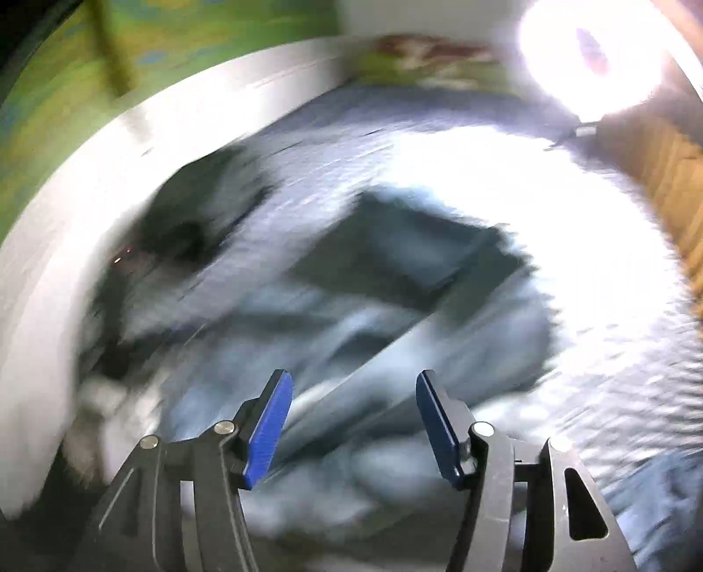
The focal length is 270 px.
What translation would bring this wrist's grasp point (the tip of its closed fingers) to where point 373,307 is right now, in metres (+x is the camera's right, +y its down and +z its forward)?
(0.030, -0.031, 0.244)

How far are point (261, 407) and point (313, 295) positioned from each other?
318 mm

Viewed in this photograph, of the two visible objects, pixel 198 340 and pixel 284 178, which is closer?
pixel 198 340

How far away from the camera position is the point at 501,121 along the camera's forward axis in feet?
2.198

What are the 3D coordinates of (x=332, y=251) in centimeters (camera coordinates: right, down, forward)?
(-3.0, -8.7, 44.9)

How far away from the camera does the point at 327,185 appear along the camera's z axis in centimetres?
56.9

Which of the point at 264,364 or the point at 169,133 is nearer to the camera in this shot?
the point at 264,364

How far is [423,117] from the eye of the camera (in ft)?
2.398

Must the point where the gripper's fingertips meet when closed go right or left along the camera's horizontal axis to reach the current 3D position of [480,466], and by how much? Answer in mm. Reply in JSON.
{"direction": "right", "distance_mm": 36}

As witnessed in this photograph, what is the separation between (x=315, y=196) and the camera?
0.553 metres

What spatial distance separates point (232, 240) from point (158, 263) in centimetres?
24.7

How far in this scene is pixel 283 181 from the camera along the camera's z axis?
626 mm

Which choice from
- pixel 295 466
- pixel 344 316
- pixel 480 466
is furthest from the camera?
pixel 344 316

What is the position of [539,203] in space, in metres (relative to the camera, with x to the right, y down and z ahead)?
(0.382, -0.202, 0.428)

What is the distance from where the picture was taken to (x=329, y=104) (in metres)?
1.020

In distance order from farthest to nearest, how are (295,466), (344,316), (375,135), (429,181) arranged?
(375,135), (429,181), (344,316), (295,466)

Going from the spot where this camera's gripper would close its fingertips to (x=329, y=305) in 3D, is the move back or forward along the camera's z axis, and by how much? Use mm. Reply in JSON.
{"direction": "forward", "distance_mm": 262}

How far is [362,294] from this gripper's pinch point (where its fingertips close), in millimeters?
265

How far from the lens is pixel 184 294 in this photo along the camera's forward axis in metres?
0.475

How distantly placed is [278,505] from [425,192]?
1.849ft

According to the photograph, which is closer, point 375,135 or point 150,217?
point 150,217

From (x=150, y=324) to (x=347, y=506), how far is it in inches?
19.62

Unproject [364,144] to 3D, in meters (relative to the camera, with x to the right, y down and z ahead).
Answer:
(0.037, -0.434, 0.660)

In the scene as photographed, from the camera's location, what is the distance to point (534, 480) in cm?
5.7

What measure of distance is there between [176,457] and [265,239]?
1.607 feet

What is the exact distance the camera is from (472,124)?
2.183 ft

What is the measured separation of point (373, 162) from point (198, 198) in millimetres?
406
